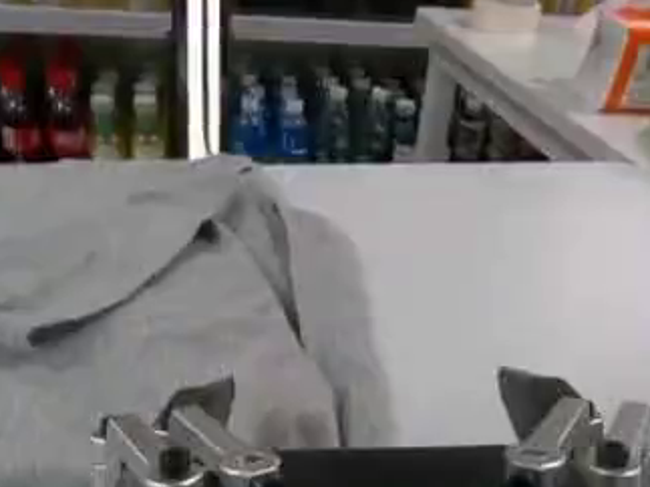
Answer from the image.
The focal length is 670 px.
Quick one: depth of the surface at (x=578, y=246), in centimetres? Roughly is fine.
41 centimetres or so.

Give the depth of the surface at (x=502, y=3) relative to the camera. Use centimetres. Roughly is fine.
That's 94 centimetres.

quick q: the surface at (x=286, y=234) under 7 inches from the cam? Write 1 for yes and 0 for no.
0

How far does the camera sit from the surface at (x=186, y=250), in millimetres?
I'd estimate 360 millimetres.

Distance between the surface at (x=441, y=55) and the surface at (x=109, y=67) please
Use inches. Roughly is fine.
Somewhere around 25 inches.

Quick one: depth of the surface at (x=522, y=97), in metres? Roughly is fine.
I'd estimate 0.72 metres.

